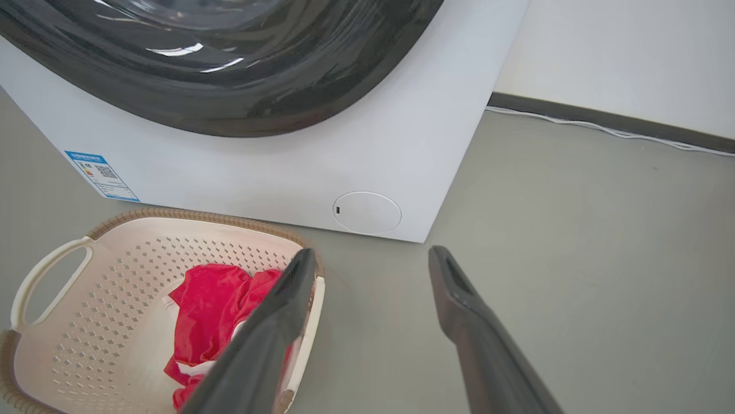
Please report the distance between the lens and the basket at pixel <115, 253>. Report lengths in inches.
I'd say 15.0 inches.
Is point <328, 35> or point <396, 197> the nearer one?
Point <328, 35>, I think.
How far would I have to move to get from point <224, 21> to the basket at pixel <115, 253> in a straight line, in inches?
12.9 inches or so.
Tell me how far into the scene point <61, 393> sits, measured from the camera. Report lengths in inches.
I'd say 11.5 inches.
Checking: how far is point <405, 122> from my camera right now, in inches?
Its depth is about 13.9 inches.
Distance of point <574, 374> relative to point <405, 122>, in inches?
My estimate is 18.3 inches.
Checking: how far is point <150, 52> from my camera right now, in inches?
Looks like 11.7 inches.
